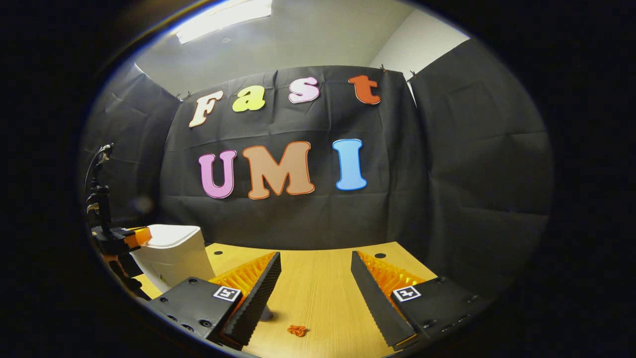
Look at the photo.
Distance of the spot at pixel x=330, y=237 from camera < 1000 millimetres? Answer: yep
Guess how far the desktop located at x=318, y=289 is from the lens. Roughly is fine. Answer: about 448 millimetres
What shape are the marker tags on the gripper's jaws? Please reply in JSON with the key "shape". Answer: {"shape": "square"}
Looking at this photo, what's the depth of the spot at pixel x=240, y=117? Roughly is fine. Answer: about 824 millimetres
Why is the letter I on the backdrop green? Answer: The letter I is actually blue, not green.
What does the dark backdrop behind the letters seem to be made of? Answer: Creased black fabric
